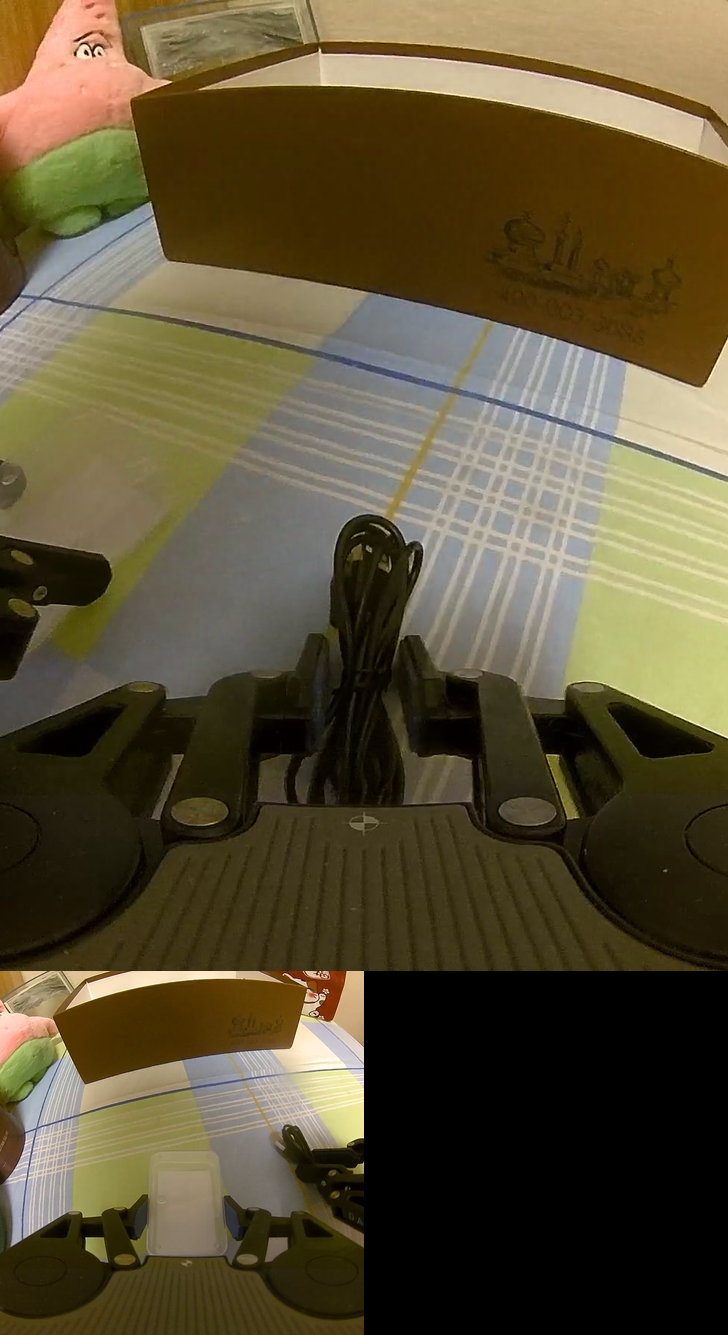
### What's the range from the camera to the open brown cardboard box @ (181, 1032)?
23.5 centimetres

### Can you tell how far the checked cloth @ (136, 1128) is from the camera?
22.2 centimetres

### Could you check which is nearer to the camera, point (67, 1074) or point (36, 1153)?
Point (36, 1153)

